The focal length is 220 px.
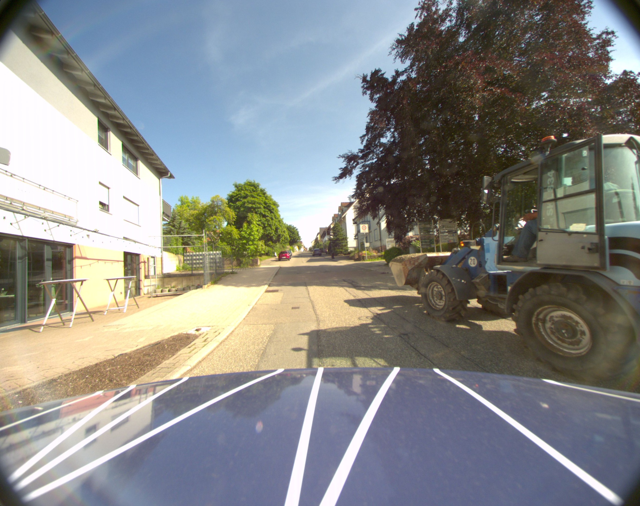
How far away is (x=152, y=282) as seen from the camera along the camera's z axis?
13378 millimetres

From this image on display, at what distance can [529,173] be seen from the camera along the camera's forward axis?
9.96 ft

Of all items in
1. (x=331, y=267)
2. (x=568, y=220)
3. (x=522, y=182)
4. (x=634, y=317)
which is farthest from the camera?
(x=331, y=267)

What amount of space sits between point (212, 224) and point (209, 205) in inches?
95.1

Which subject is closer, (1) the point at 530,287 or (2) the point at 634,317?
(2) the point at 634,317

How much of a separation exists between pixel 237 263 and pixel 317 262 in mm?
9307

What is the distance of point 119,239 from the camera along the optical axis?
11039 millimetres

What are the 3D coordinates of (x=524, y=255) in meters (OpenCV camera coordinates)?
(3.03, 0.00, 3.36)

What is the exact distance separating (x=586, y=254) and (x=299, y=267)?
18.9 meters

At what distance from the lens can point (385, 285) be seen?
377 inches

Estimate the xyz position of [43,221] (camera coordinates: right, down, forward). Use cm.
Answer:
(-720, -89, 582)

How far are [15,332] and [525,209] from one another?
1172cm

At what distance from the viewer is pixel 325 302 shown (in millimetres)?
7073

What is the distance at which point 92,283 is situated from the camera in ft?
29.7

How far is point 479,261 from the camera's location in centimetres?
409

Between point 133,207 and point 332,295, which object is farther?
point 133,207

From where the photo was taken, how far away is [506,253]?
3681mm

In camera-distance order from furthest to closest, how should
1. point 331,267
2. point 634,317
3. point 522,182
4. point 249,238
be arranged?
point 249,238
point 331,267
point 522,182
point 634,317

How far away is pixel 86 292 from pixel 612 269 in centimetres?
1354

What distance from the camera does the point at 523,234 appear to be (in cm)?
354

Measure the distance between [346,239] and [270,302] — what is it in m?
35.7

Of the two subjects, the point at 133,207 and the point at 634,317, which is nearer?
the point at 634,317

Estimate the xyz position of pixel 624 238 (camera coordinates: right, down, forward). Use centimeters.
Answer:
(274, -16, 203)
